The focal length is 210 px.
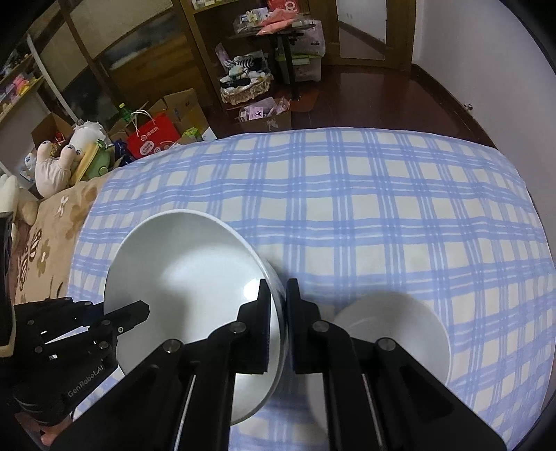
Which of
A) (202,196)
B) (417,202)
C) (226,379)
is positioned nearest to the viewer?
(226,379)

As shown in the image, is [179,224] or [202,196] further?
[202,196]

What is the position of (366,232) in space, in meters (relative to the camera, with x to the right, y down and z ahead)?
(0.089, 0.002, 0.202)

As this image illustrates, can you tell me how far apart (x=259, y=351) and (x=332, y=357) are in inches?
1.08

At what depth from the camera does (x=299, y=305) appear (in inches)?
3.77

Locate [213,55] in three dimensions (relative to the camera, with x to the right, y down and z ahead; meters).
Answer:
(-0.352, -0.969, 0.853)

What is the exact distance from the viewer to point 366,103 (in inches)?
40.69

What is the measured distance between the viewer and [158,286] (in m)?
0.168

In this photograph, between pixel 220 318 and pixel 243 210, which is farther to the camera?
pixel 243 210

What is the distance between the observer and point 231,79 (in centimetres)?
90.7

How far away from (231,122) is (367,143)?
0.967 meters

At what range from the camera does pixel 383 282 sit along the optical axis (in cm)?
17.6

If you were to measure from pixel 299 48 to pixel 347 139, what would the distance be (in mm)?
1147

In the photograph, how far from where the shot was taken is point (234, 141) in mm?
303

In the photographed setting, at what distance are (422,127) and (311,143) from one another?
1.116 meters

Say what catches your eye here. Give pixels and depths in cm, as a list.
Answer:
- checked cloth [365,208]: 21.2 cm
- smaller bowl [393,326]: 13.4 cm
- big white bowl [180,278]: 17.3 cm

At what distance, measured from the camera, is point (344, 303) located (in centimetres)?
17.7

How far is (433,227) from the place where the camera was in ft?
0.607
